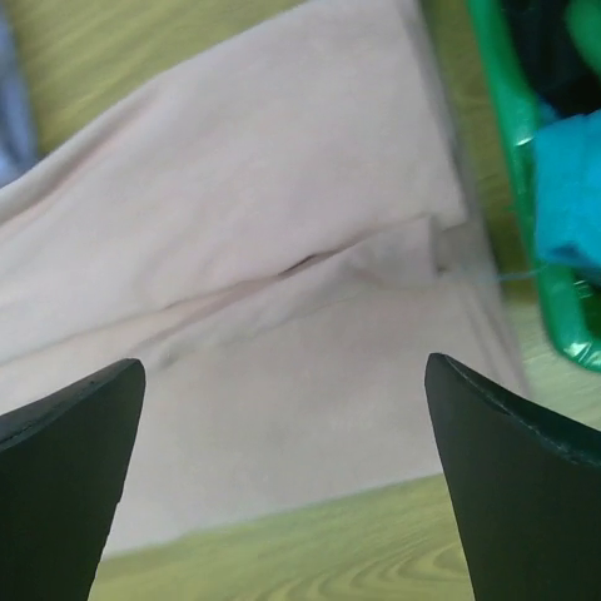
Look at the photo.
Operator: Under 0.08 metres from my fingertips to the black garment at (557, 74)?
Robot: no
